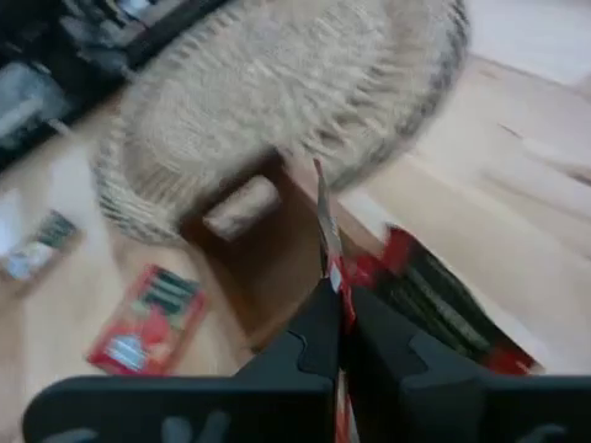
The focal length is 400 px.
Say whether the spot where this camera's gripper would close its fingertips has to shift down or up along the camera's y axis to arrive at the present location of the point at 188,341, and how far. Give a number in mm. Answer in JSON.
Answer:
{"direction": "down", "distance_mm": 54}

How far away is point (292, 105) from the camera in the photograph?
1.085ft

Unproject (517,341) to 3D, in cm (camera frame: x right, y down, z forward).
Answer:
(9.7, 5.2, 17.2)

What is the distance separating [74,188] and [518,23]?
42.1 centimetres

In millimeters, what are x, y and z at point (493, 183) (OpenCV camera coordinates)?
(110, -21, 221)

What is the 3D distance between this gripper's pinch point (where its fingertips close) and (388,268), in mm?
41

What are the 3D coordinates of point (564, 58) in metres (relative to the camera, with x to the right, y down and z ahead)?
(0.171, -0.104, 0.251)

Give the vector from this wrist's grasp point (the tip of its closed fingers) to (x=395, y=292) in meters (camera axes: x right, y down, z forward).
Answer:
(0.023, 0.005, 0.030)

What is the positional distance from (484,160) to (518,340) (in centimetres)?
10.7

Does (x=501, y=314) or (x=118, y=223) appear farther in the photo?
(x=118, y=223)

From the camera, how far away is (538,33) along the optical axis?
0.273m

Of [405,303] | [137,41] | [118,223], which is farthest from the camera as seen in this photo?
[137,41]

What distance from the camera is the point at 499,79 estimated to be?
10.39 inches

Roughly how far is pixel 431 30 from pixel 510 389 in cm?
33.5

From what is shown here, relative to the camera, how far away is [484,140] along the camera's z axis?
0.789 ft

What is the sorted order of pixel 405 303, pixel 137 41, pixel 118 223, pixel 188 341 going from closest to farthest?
pixel 405 303, pixel 188 341, pixel 118 223, pixel 137 41

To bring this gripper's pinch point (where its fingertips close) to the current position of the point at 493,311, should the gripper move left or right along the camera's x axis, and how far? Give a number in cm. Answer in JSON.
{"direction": "right", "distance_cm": 8.0}

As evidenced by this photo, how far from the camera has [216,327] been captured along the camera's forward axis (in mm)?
241

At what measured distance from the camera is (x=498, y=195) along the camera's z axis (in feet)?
0.709

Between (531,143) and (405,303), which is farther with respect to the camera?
(531,143)

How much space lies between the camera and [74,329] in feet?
0.951

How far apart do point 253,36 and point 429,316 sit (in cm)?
39.5

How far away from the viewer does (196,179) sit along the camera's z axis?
32.7cm

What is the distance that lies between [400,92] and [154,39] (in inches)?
14.59

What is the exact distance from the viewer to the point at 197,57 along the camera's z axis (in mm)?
463

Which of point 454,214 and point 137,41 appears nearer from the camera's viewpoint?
point 454,214

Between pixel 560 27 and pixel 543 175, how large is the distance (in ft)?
0.424
